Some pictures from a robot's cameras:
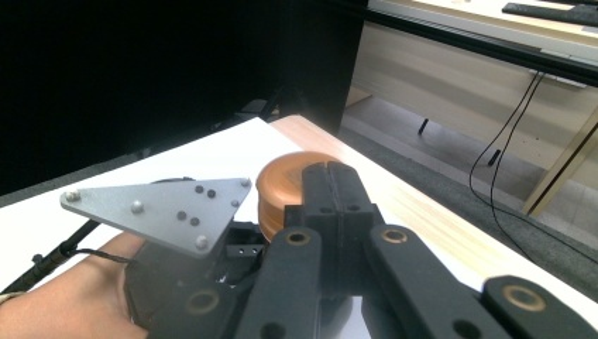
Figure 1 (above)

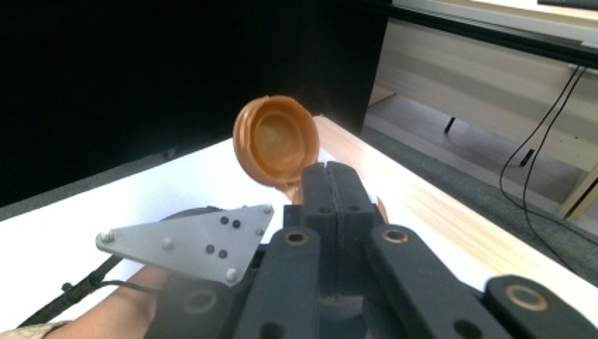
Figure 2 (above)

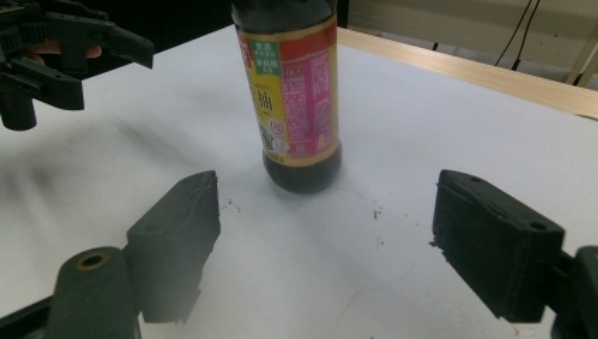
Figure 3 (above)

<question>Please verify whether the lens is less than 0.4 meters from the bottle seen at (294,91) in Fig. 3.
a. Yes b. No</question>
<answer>a</answer>
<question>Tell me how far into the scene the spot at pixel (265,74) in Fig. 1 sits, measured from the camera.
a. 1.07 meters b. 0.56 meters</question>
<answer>a</answer>
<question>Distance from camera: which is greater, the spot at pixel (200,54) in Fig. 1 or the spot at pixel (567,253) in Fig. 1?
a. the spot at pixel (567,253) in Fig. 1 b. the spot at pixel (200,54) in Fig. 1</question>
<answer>a</answer>
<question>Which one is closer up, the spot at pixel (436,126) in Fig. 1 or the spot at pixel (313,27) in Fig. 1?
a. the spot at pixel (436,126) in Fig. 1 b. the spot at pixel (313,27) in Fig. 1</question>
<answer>b</answer>
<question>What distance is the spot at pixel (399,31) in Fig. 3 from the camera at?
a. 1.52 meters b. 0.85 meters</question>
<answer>a</answer>
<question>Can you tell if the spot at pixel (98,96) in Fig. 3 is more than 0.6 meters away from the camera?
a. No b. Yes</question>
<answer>a</answer>
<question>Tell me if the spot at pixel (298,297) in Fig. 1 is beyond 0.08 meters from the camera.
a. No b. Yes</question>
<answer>a</answer>
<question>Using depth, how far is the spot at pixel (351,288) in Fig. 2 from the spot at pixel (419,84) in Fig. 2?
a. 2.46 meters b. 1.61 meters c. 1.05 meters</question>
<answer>b</answer>
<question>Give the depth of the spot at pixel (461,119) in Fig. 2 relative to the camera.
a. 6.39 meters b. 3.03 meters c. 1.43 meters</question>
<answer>c</answer>
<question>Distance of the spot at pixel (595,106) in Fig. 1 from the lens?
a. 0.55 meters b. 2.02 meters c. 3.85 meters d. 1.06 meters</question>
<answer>d</answer>
